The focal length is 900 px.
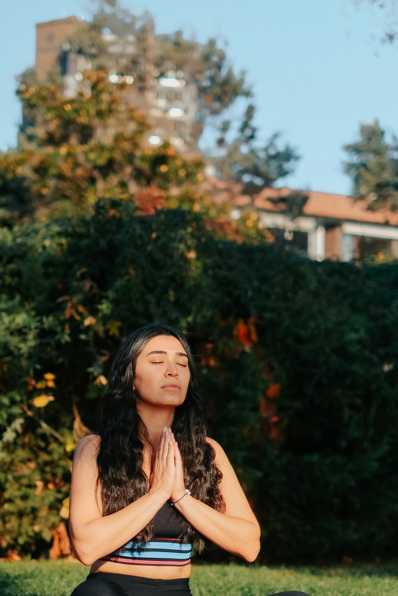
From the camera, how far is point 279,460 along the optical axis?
7708 mm

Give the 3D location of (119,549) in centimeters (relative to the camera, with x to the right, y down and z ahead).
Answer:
(-30, 95, 335)

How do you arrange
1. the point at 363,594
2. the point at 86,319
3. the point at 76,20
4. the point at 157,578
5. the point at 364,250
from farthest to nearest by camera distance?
1. the point at 76,20
2. the point at 364,250
3. the point at 86,319
4. the point at 363,594
5. the point at 157,578

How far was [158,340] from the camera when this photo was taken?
11.8 ft

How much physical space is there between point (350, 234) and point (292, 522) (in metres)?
22.9

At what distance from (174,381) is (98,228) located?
3917 mm

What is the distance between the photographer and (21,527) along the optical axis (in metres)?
7.34

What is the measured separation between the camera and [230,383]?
25.0 ft

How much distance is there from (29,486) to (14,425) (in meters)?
0.59

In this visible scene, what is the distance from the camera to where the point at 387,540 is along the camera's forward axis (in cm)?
819

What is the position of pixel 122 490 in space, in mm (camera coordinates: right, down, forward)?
(-294, 740, 3413)

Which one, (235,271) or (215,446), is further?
(235,271)

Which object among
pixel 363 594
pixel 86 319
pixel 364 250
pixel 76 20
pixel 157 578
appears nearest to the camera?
pixel 157 578

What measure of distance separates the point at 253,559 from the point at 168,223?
422 cm

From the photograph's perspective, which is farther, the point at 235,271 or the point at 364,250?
the point at 364,250

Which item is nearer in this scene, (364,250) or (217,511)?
(217,511)

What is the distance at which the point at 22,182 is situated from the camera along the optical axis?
20448mm

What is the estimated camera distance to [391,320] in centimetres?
805

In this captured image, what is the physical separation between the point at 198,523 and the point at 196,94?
102 feet

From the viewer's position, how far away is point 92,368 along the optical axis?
7.01 meters

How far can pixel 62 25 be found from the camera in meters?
35.5

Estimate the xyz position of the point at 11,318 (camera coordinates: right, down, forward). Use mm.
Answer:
(-1512, 165, 7184)

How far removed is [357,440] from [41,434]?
2756 mm
